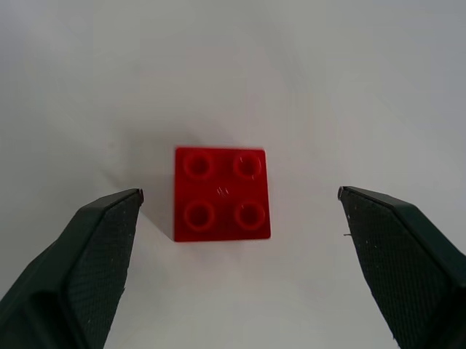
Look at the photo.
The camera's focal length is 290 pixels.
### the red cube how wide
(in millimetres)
I'd estimate 33 millimetres.

